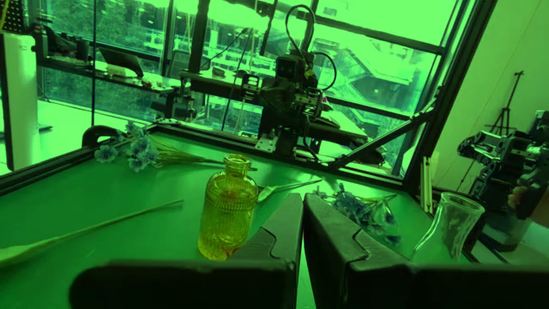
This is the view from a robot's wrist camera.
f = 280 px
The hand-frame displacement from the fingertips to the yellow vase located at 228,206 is 69 mm left, 114 mm down and 198 mm forward.
